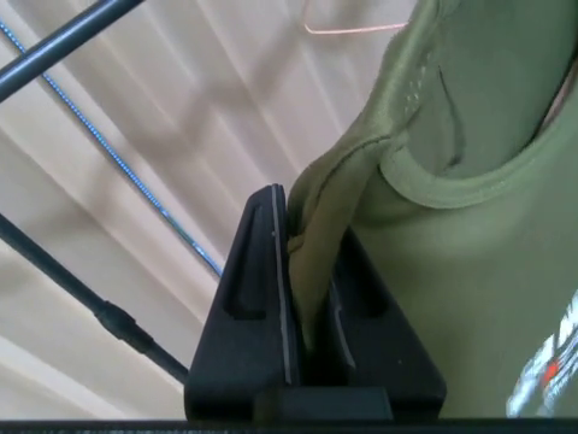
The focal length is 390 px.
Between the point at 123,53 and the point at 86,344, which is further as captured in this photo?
the point at 86,344

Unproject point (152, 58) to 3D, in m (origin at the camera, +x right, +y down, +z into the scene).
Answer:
(-0.228, -0.264, 0.634)

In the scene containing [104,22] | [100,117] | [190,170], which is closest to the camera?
[104,22]

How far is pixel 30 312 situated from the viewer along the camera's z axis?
72.9 cm

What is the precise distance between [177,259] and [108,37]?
16.80 inches

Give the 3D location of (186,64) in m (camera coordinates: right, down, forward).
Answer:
(-0.173, -0.255, 0.640)

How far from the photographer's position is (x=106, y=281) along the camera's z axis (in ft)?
2.503

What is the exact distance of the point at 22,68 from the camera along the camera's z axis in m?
0.424

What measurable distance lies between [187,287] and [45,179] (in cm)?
36.8

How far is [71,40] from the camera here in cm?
43.5

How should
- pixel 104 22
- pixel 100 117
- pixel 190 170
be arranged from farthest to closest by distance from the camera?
1. pixel 190 170
2. pixel 100 117
3. pixel 104 22

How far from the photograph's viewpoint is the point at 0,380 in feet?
2.571

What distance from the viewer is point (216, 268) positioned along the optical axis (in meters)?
0.830

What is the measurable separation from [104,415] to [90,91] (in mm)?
764

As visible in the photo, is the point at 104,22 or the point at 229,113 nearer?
the point at 104,22

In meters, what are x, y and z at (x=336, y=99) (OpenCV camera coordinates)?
(0.097, -0.243, 0.816)

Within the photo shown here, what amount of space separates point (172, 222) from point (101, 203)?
0.135 metres

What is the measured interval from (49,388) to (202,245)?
489 millimetres

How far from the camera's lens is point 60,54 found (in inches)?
17.29

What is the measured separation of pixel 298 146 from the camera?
0.833 meters

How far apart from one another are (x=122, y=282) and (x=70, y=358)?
0.204 meters

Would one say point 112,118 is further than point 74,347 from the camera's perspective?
No

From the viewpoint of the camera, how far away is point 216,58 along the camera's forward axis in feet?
2.206
